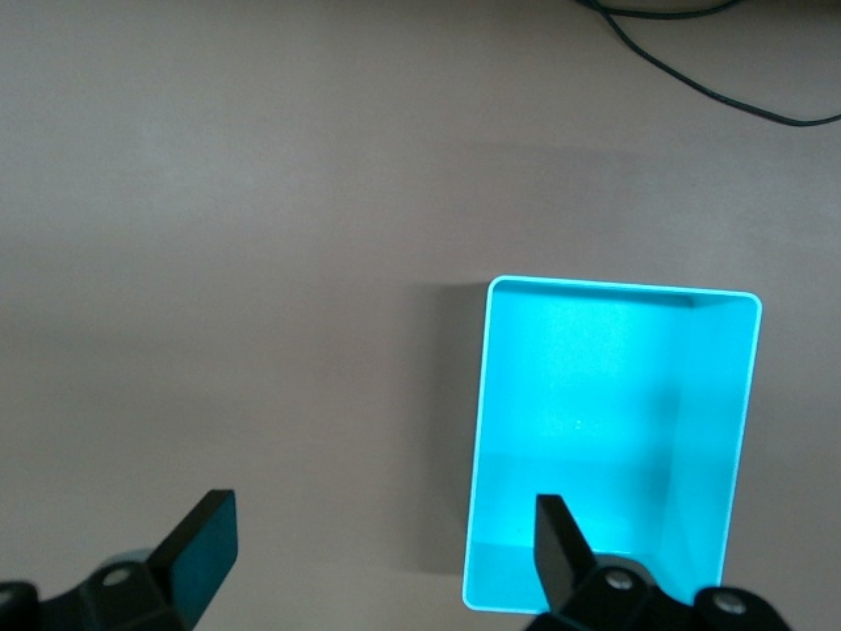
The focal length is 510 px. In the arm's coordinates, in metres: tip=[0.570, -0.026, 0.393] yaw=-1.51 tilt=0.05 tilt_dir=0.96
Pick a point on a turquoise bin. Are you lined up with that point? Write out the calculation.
Turquoise bin: pixel (611, 441)
Spot straight below the gripper: (424, 344)
Gap right in the picture ≈ 0.201 m
Gap up in the picture ≈ -0.109 m
Picture right, in the arm's axes = (cos(yaw), sin(yaw)) = (cos(-1.51), sin(-1.51)) = (0.061, -0.998)
Picture up, in the arm's axes = (-sin(yaw), cos(yaw)) = (0.998, 0.061)
Move = gap right × picture right + gap up × picture up = 0.201 × (0.061, -0.998) + (-0.109) × (0.998, 0.061) = (-0.097, -0.207) m
New position = tip + move = (0.570, -0.026) + (-0.097, -0.207) = (0.473, -0.233) m
Length of the move = √((-0.097)² + (-0.207)²) = 0.229 m
Lined up (within 0.02 m)? 0.229 ≥ 0.02, so no
